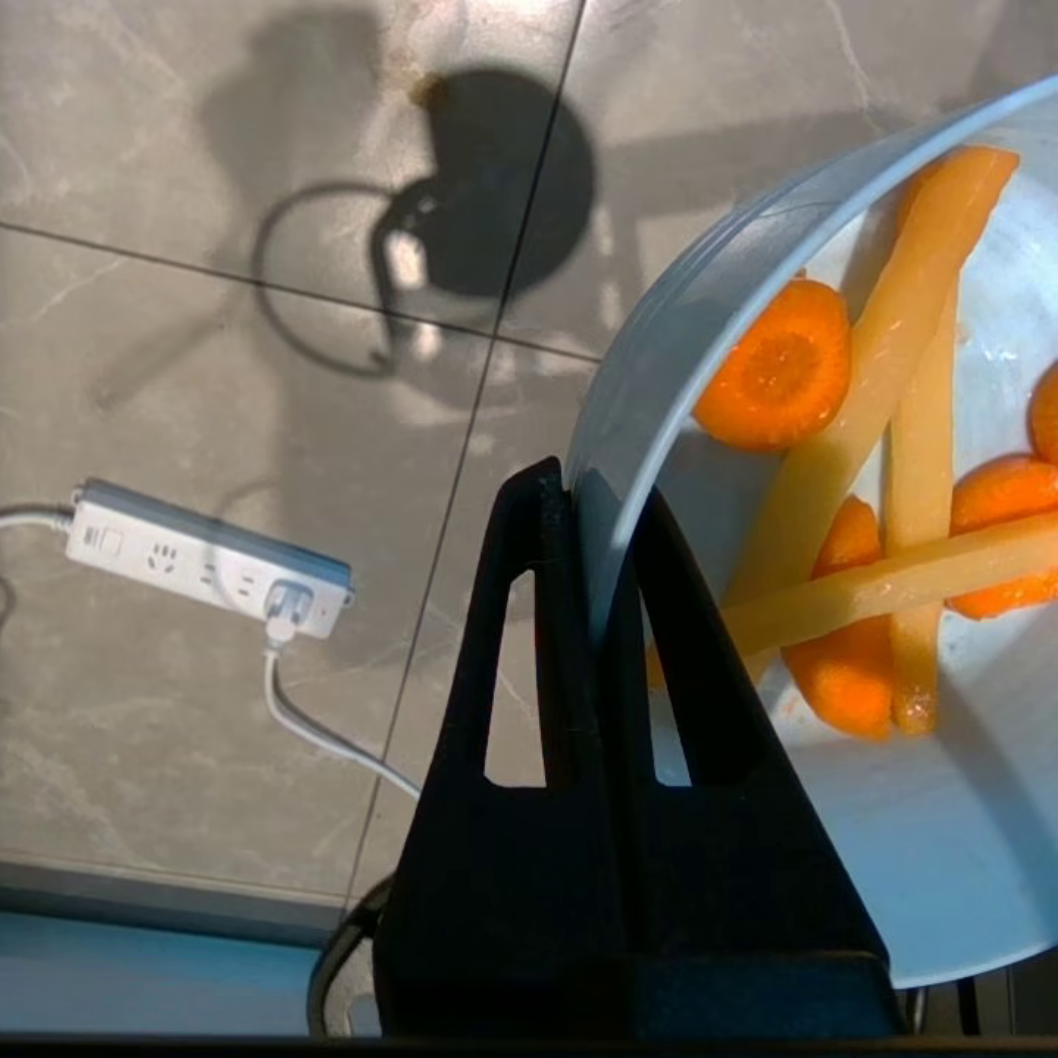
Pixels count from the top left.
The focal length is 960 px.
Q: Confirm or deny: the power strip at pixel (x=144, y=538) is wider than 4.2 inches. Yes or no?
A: no
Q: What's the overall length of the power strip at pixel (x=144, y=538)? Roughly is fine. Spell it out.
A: eight inches
